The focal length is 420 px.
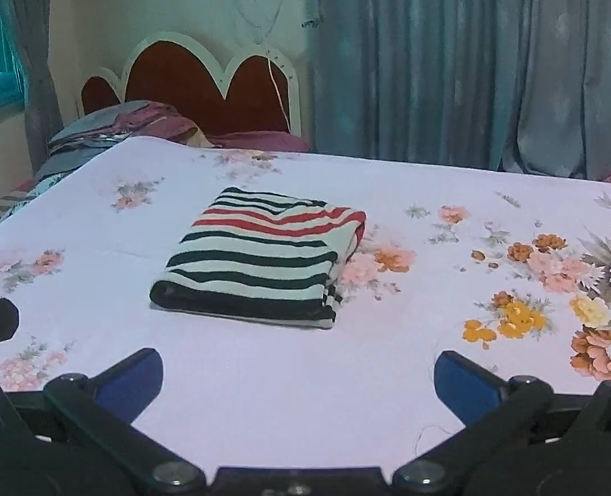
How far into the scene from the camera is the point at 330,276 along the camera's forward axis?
18.75 inches

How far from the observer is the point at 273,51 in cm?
182.6

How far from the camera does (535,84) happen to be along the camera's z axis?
57.84 inches

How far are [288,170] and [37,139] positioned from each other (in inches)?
74.67

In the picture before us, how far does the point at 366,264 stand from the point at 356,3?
1489 mm

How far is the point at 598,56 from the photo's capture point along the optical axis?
51.34 inches

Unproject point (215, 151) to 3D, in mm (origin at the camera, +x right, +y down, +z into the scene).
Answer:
(-211, -227, 950)

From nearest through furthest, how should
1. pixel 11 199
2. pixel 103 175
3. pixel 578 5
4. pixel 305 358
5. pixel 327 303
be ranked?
pixel 305 358 < pixel 327 303 < pixel 103 175 < pixel 578 5 < pixel 11 199

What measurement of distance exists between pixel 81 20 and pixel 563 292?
8.922ft

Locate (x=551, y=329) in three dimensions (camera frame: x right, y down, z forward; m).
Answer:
(0.282, 0.093, 0.414)

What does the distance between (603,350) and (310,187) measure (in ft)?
1.861

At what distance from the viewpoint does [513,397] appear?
78mm

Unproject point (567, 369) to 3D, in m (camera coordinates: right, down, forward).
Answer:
(0.273, 0.125, 0.358)

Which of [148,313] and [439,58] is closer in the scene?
[148,313]

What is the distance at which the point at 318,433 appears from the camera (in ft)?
1.088

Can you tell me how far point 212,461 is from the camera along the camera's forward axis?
0.307 metres

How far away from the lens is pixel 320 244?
0.527 meters

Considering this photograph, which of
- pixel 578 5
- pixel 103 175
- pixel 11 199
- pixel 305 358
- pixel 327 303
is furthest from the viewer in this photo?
pixel 11 199

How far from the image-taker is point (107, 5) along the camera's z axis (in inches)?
75.93

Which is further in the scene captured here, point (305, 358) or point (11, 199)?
point (11, 199)

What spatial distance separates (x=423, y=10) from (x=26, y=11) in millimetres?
2048

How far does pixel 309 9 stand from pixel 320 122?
21.46 inches
